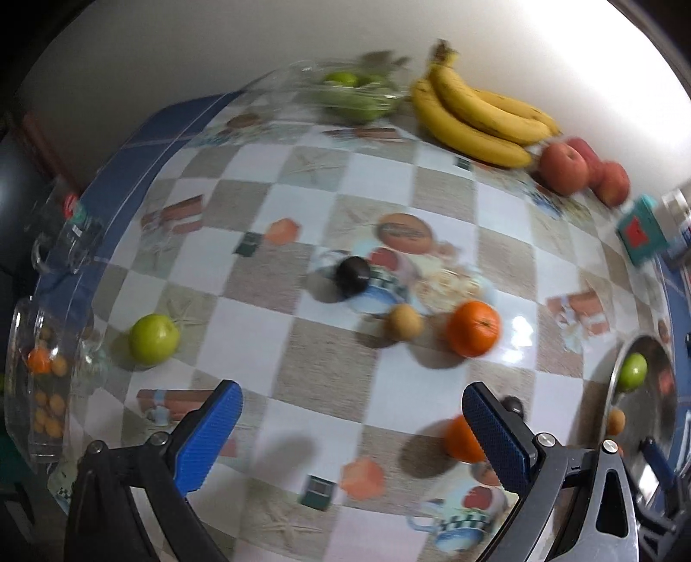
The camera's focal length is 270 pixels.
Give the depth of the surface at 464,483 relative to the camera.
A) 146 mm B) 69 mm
A) 146 mm
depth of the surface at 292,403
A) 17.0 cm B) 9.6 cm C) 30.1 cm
A) 17.0 cm
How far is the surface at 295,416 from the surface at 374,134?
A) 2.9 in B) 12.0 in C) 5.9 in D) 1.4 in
B) 12.0 in
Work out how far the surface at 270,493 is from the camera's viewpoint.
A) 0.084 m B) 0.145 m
B) 0.145 m
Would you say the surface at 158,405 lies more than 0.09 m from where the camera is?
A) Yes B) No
A) Yes
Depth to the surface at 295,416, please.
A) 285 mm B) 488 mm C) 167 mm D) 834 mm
C) 167 mm
